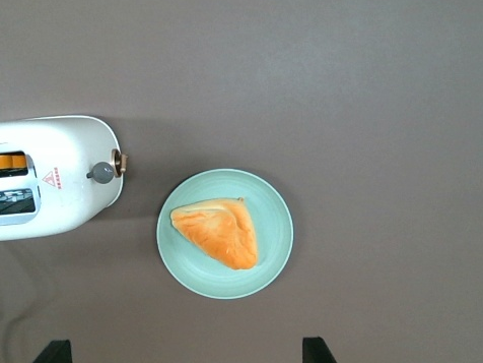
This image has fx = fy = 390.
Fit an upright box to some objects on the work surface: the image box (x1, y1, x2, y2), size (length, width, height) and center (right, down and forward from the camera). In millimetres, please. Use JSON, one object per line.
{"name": "light green plate", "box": [157, 169, 293, 299], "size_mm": [196, 193, 17], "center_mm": [-25, 79, 583]}

